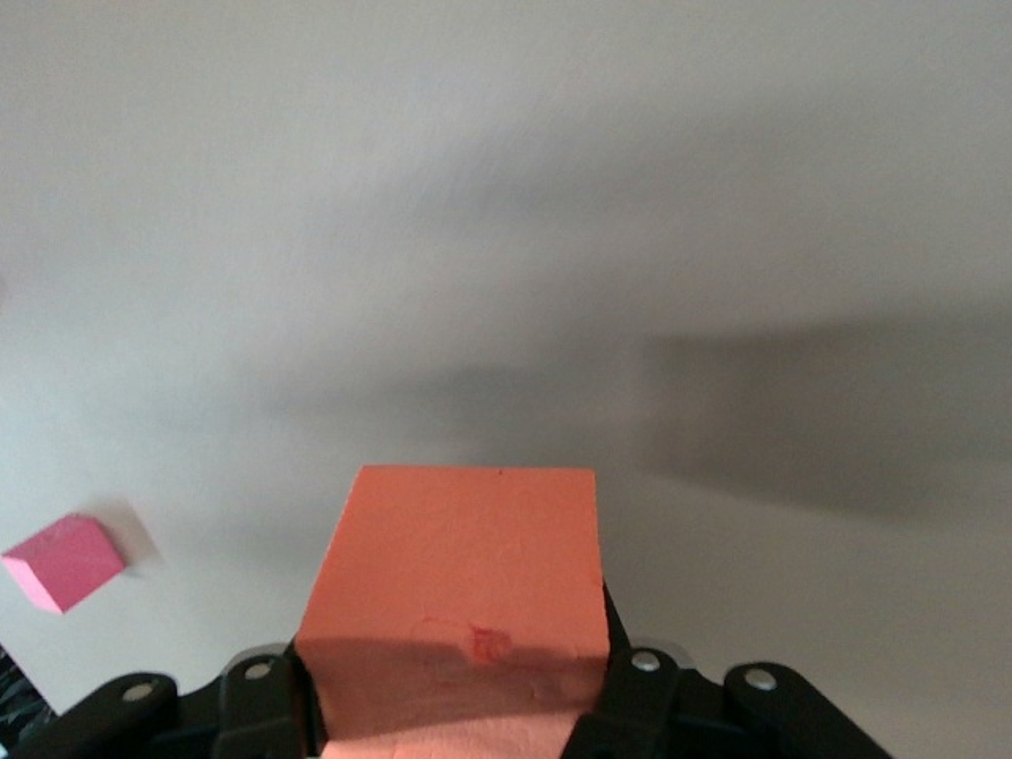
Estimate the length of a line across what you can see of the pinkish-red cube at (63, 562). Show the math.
Real span: about 7.1 cm
Opposite edges: (43, 530), (84, 595)
Apparent span = sqrt((84 - 43)^2 + (595 - 530)^2) = 77 px
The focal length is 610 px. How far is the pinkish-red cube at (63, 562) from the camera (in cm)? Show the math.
Distance = focal length * real span / apparent span = 610 * 7.1 / 77 = 56.2 cm
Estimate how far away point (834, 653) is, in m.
0.252
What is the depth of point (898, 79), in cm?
16.3
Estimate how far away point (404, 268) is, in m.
0.269
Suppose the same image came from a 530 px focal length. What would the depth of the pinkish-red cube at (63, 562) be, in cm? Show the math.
Distance = focal length * real span / apparent span = 530 * 7.1 / 77 = 48.9 cm
